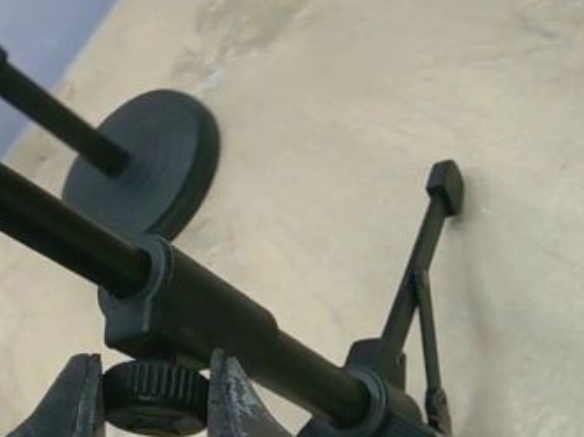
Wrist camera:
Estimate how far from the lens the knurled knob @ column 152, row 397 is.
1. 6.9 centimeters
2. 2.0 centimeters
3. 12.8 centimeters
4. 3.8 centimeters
3.
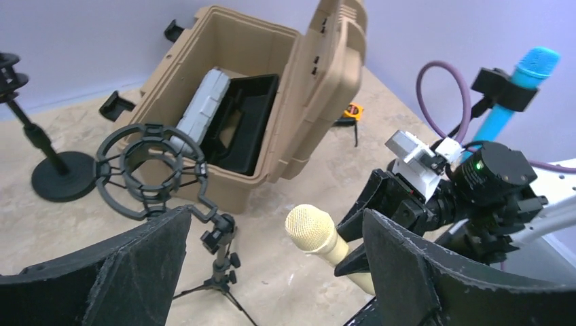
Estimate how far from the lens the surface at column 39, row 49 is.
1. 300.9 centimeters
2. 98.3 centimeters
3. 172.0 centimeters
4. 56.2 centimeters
4.
